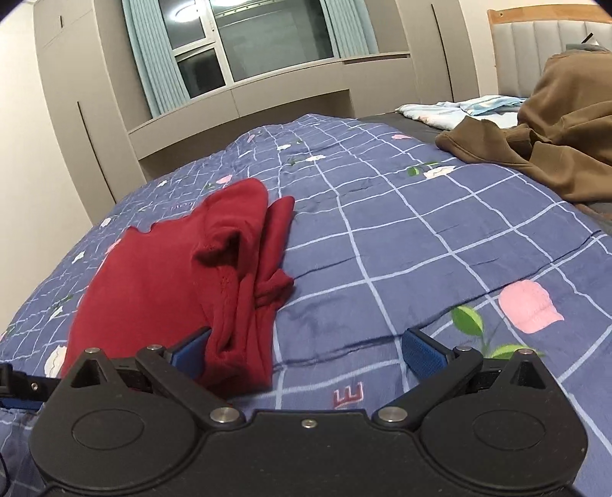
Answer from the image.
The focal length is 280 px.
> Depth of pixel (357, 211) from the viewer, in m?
0.281
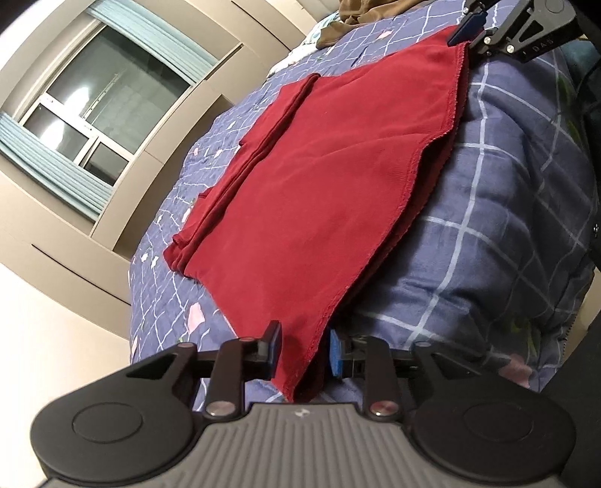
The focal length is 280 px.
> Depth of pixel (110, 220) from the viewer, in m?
1.518
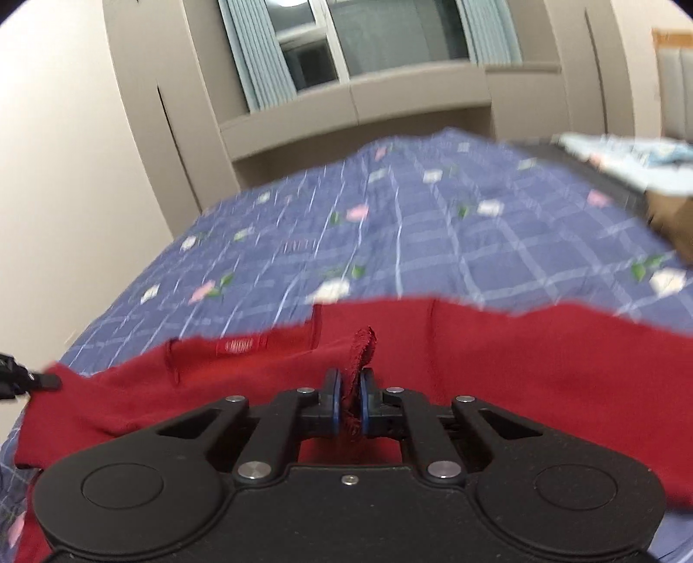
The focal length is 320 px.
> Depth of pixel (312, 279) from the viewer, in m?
0.397
